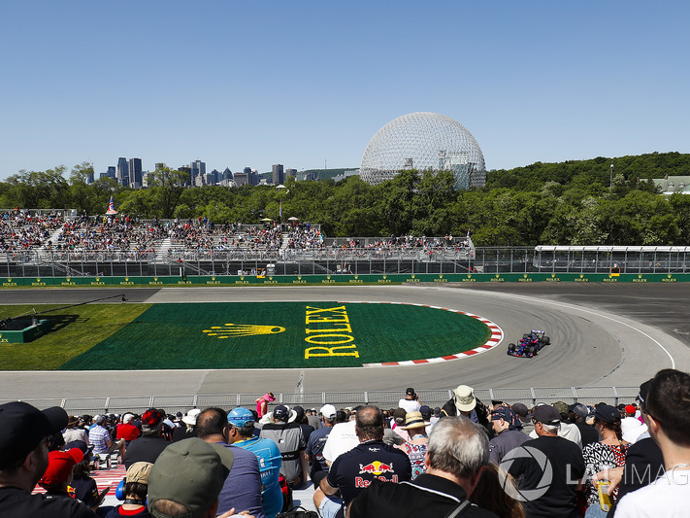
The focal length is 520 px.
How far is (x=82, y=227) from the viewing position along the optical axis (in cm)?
5971

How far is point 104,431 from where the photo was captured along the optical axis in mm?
11348

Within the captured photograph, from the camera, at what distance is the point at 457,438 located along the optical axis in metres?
3.35

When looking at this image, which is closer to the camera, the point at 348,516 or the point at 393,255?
the point at 348,516

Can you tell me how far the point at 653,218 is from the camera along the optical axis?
2291 inches

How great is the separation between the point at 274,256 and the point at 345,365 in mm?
26854

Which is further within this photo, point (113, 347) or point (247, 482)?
point (113, 347)

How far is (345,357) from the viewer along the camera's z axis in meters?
25.4

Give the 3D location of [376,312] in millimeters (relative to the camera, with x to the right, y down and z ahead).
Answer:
(2131, 3667, 35498)

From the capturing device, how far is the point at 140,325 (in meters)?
31.7

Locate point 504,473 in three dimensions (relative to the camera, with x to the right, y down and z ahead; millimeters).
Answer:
(1401, 1888, 4549)

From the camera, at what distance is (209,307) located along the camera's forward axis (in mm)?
36915

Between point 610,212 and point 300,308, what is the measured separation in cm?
4127

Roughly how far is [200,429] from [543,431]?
389 centimetres

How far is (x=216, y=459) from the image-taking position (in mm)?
3083

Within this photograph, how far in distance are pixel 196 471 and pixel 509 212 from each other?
203 ft

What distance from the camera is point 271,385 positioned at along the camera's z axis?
21.1 metres

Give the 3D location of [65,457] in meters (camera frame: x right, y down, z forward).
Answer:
(-2.49, 1.76, 4.60)

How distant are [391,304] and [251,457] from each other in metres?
33.6

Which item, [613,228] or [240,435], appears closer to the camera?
[240,435]

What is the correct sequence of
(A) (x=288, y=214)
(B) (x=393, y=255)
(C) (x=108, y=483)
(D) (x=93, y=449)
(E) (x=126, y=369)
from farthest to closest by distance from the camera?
(A) (x=288, y=214), (B) (x=393, y=255), (E) (x=126, y=369), (D) (x=93, y=449), (C) (x=108, y=483)

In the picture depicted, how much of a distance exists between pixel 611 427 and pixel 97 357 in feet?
79.5

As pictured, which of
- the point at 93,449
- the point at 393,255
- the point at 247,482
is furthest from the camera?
the point at 393,255
